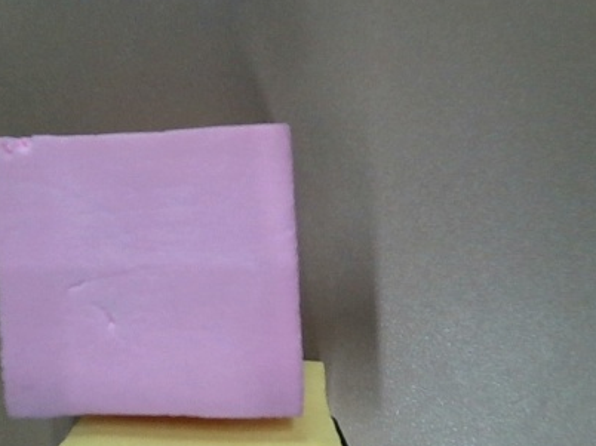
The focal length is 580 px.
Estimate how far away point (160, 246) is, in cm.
11.8
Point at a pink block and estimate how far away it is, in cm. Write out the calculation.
Position in the image: (149, 267)
Endpoints: (138, 134), (152, 413)
Apparent span = √((152 − 138)² + (413 − 134)²) = 279 px
True span ≈ 5.8 cm
Depth = focal length × true span ÷ apparent span = 580 × 5.8 ÷ 279 = 12.1 cm
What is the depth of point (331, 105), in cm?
17.0
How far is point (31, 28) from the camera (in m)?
0.177
